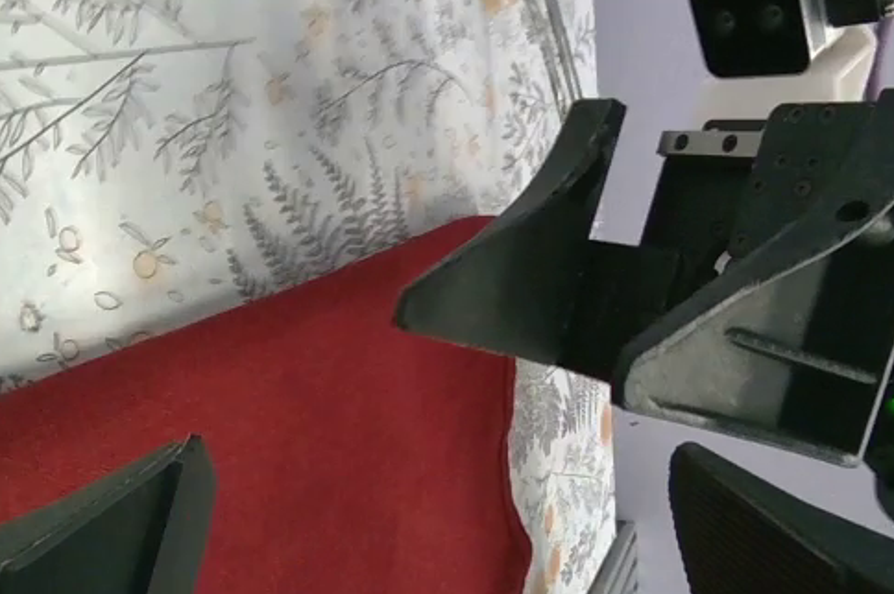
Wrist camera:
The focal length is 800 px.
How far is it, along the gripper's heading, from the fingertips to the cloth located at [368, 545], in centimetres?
7.2 cm.

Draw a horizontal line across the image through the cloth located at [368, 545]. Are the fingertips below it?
No.

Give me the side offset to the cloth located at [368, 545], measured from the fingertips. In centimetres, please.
3.0 cm to the left.

